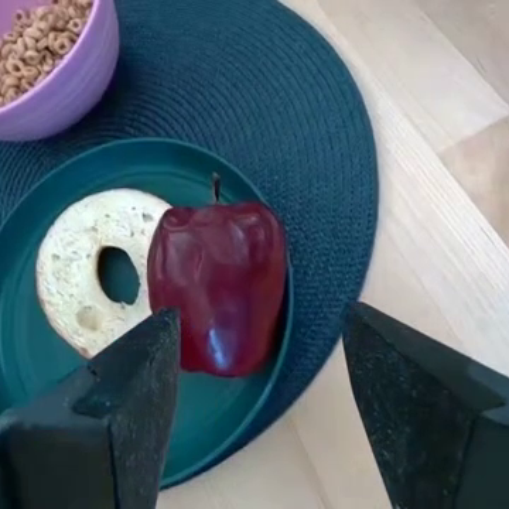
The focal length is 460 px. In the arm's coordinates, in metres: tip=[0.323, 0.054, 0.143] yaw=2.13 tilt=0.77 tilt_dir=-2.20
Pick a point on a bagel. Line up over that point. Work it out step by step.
Bagel: at (91, 269)
Spot straight below the gripper: (330, 378)
Error right in the image ≈ -0.133 m
Error up in the image ≈ 0.064 m
Image right, in the arm's axes = (cos(yaw), sin(yaw)) = (cos(2.13), sin(2.13)) = (-0.531, 0.848)
Image up, in the arm's axes = (-sin(yaw), cos(yaw)) = (-0.848, -0.531)
Move = error right × image right + error up × image up = -0.133 × (-0.531, 0.848) + 0.064 × (-0.848, -0.531) = (0.016, -0.147) m
New position = tip + move = (0.323, 0.054) + (0.016, -0.147) = (0.339, -0.093) m
Distance to move = √(0.016² + (-0.147)²) = 0.148 m
Lined up already (within 0.02 m)? 0.148 ≥ 0.02, so no
